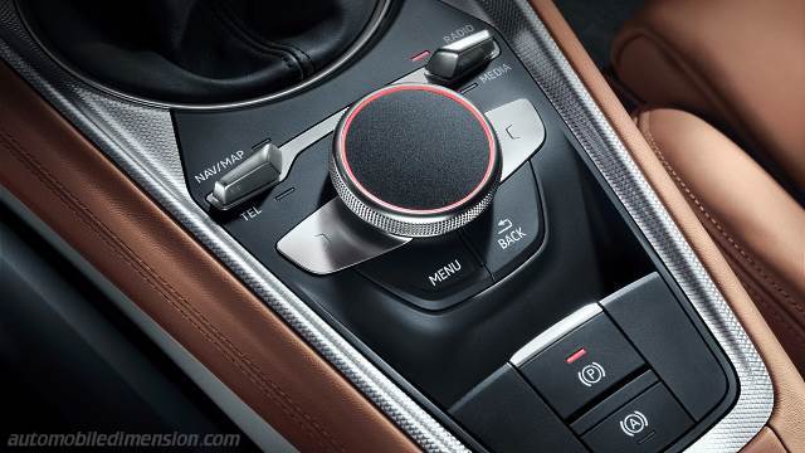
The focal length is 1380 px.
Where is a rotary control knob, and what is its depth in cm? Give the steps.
Position in the image: (415, 160)
Endpoints: (332, 150), (499, 170)
Size in the image = sqrt((499 - 332)**2 + (170 - 150)**2) = 168 px
Physical size ~ 4.9 cm
Distance = focal length * physical size / size in the image = 1380 * 4.9 / 168 = 40.3 cm
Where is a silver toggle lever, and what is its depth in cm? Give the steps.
Position in the image: (248, 178)
Endpoints: (211, 204), (282, 154)
Size in the image = sqrt((282 - 211)**2 + (204 - 154)**2) = 87 px
Physical size ~ 2.6 cm
Distance = focal length * physical size / size in the image = 1380 * 2.6 / 87 = 41.2 cm
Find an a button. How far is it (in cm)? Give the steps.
Position in the image: (429, 272)
Endpoints: (357, 268), (488, 273)
Size in the image = sqrt((488 - 357)**2 + (273 - 268)**2) = 131 px
Physical size ~ 3.9 cm
Distance = focal length * physical size / size in the image = 1380 * 3.9 / 131 = 41.1 cm
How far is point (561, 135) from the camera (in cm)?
43.7
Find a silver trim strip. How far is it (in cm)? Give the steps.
Position in the image: (555, 334)
Endpoints: (511, 363), (598, 305)
Size in the image = sqrt((598 - 511)**2 + (363 - 305)**2) = 105 px
Physical size ~ 3.1 cm
Distance = focal length * physical size / size in the image = 1380 * 3.1 / 105 = 40.7 cm
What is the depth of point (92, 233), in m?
0.414
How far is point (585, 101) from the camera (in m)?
0.446
